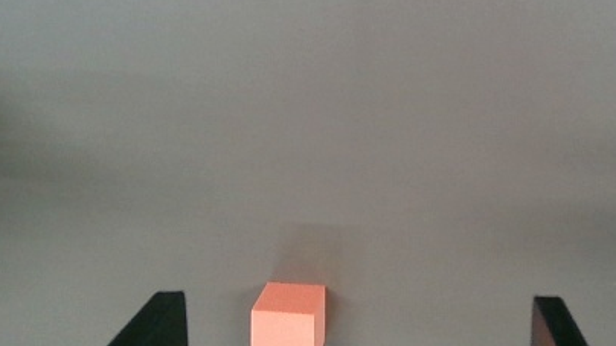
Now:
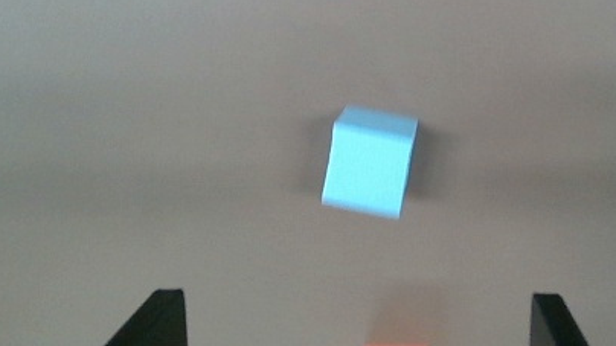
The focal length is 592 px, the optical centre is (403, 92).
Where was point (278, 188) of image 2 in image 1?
[203, 133]
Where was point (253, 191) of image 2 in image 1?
[181, 134]
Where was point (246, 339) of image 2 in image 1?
[163, 269]
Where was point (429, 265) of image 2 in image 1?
[330, 212]
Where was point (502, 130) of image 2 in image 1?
[399, 96]
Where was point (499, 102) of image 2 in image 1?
[398, 72]
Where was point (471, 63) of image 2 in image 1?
[377, 36]
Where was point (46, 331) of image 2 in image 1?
out of view
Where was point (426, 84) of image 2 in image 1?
[337, 51]
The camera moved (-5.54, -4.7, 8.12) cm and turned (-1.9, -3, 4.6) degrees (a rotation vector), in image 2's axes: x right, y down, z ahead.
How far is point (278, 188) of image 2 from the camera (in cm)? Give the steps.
Same point in image 1: (203, 133)
Lens distortion: small
With the camera's turn undone = (203, 133) rotated by (1.9, 3, -4.6) degrees = (240, 127)
Parallax in y = 127 - 188 = -61 px
Pixels from centre = 127 - 92 = 35 px
Depth = (focal length * move down - pixels from centre * move ahead) / parallax = (592 * (-4.7) - 35 * 8.12) / (-61) = (-2782.4 - 284.2) / (-61) = -3066.6 / (-61) = 50.3 cm
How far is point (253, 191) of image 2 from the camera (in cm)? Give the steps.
Same point in image 1: (181, 134)
Lens distortion: small
With the camera's turn undone = (181, 134) rotated by (1.9, 3, -4.6) degrees = (219, 130)
Parallax in y = 130 - 191 = -61 px
Pixels from centre = 130 - 92 = 38 px
Depth = (focal length * move down - pixels from centre * move ahead) / parallax = (592 * (-4.7) - 38 * 8.12) / (-61) = (-2782.4 - 308.56) / (-61) = -3090.96 / (-61) = 50.7 cm
